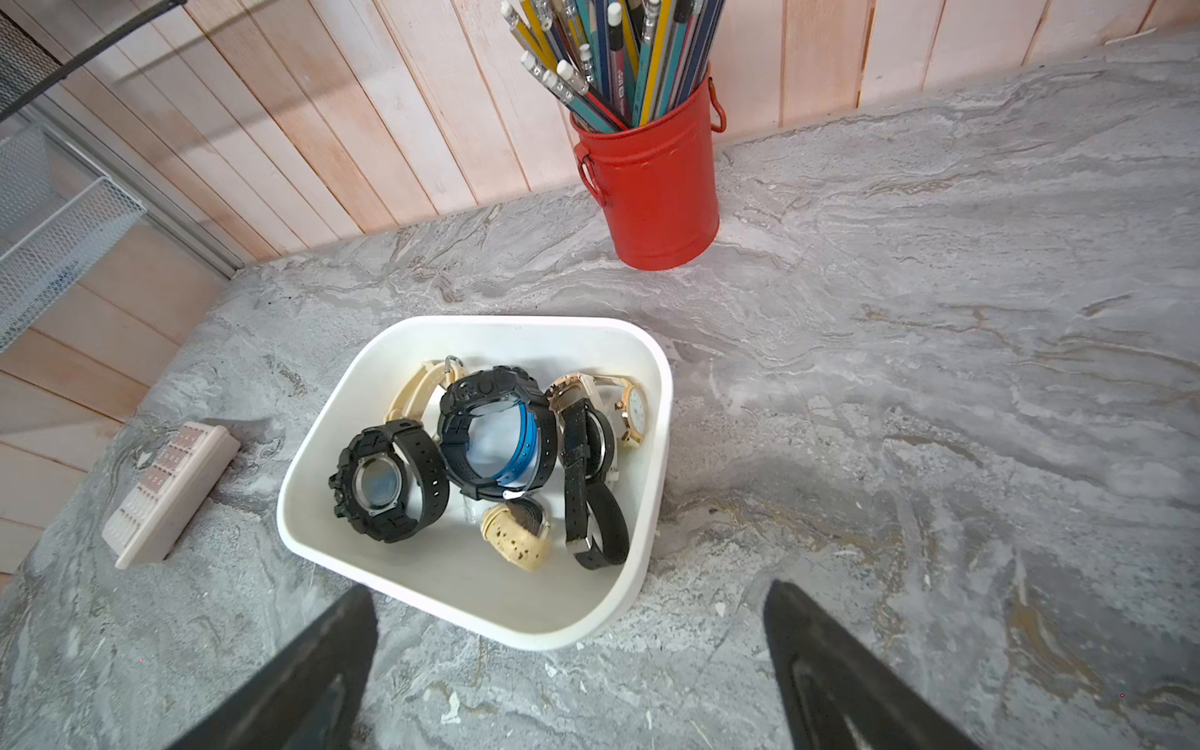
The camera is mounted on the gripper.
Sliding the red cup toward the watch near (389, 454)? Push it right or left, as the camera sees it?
left
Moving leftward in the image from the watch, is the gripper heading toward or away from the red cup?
away from
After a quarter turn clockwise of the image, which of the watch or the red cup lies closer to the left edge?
the watch
